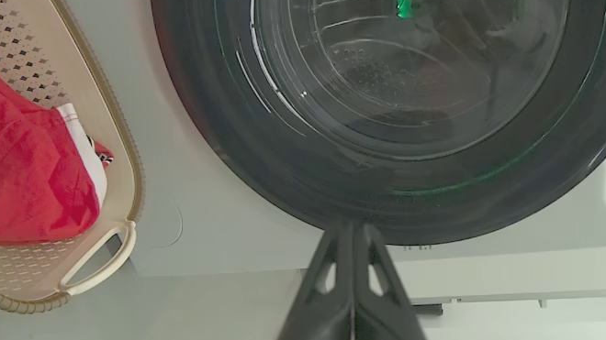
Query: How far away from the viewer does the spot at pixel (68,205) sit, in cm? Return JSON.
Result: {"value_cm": 46.0}
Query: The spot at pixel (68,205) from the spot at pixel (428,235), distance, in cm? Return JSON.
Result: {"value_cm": 36.2}
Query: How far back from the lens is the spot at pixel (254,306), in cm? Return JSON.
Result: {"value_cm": 109.7}
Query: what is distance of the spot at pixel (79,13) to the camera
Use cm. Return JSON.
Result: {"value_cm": 49.0}
